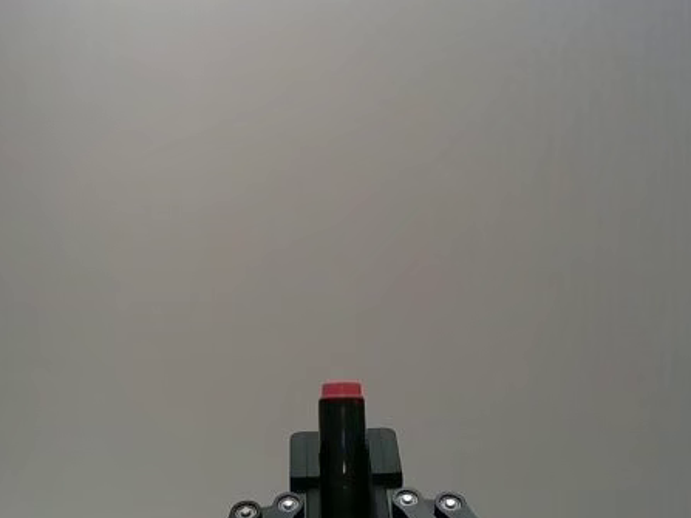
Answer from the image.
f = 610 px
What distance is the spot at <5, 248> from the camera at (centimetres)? 64.7 cm.
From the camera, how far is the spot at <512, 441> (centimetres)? 34.5 cm.
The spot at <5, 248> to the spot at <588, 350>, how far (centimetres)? 59.7 cm.
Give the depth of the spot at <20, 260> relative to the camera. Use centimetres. 62.9 cm.
